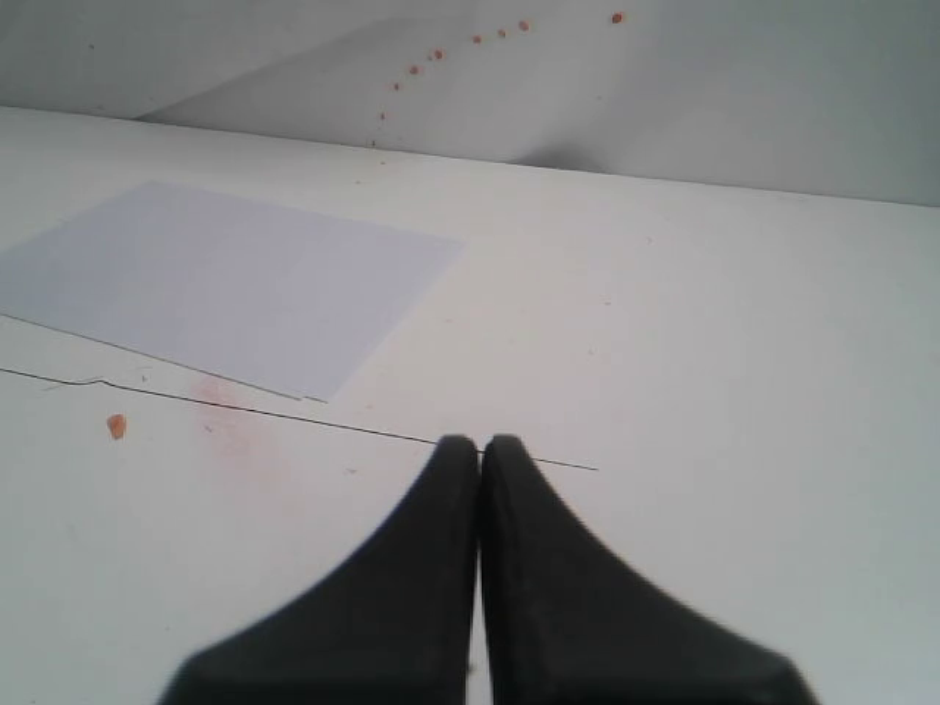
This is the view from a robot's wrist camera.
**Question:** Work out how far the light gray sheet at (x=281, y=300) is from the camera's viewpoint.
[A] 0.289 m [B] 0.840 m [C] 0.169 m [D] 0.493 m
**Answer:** D

